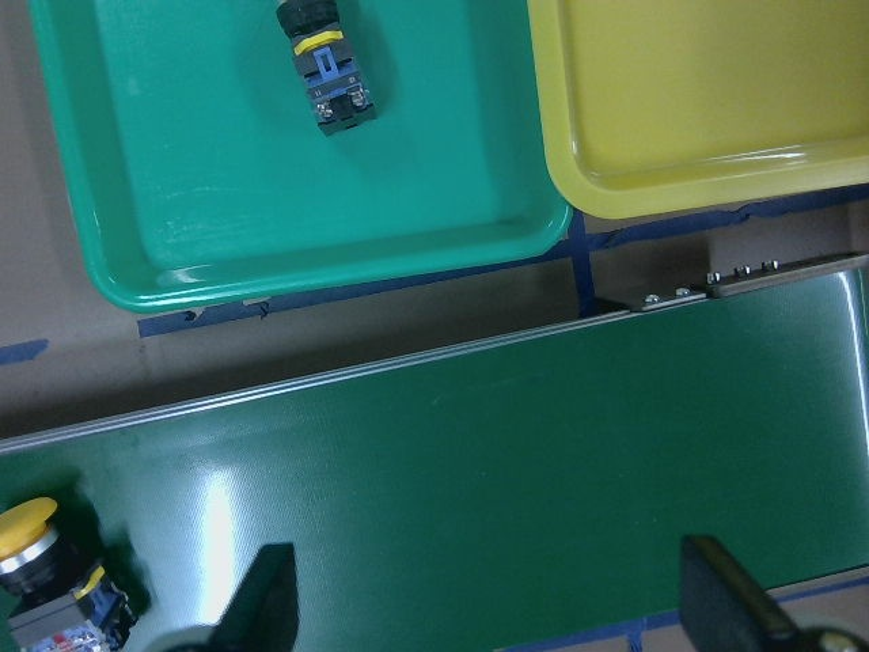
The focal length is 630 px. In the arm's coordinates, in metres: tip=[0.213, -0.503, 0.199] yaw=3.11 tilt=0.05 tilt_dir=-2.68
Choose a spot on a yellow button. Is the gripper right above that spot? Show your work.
Yellow button: pixel (22, 523)
Where the gripper would land: (451, 426)
Offset right in the picture ~ -0.188 m
Offset up in the picture ~ -0.033 m
Picture right, in the arm's axes = (cos(yaw), sin(yaw)) = (cos(3.11), sin(3.11)) = (-1.000, 0.032)
Picture up, in the arm's axes = (-sin(yaw), cos(yaw)) = (-0.032, -1.000)
Move = offset right * picture right + offset up * picture up = -0.188 * (-1.000, 0.032) + (-0.033) * (-0.032, -1.000) = (0.189, 0.027) m
Goal = tip + move = (0.213, -0.503) + (0.189, 0.027) = (0.402, -0.476) m
Length of the move = sqrt(0.189**2 + 0.027**2) = 0.191 m
Lined up (within 0.02 m)? 0.191 >= 0.02, so no
